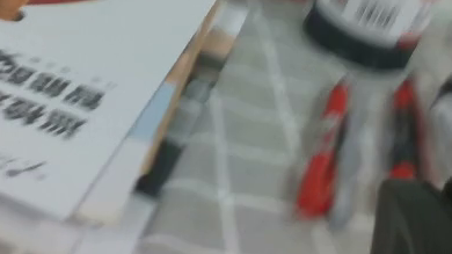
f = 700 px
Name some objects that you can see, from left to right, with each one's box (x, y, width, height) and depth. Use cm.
1. red pen: [294, 80, 55, 137], 35.2 cm
2. gray pen: [328, 87, 38, 144], 39.5 cm
3. red pen: [388, 77, 40, 102], 40.4 cm

